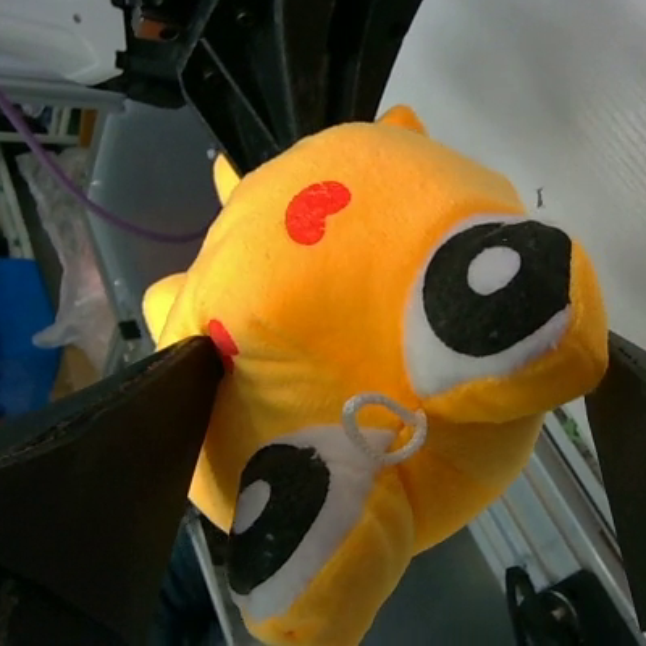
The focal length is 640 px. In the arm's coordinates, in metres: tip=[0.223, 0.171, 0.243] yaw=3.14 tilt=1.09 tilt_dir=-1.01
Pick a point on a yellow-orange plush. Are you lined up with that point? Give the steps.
Yellow-orange plush: at (401, 322)
Going straight down, the gripper lands at: (397, 345)
Gap right in the picture ≈ 0.022 m
Gap up in the picture ≈ 0.008 m
Picture right, in the arm's axes = (cos(yaw), sin(yaw)) = (cos(3.14), sin(3.14)) = (-1.000, 0.002)
Picture up, in the arm's axes = (-sin(yaw), cos(yaw)) = (-0.002, -1.000)
Move = gap right × picture right + gap up × picture up = 0.022 × (-1.000, 0.002) + 0.008 × (-0.002, -1.000) = (-0.022, -0.008) m
Target = tip + move = (0.223, 0.171) + (-0.022, -0.008) = (0.201, 0.163) m
Distance to move = √((-0.022)² + (-0.008)²) = 0.023 m
Lined up (within 0.02 m)? 0.023 ≥ 0.02, so no
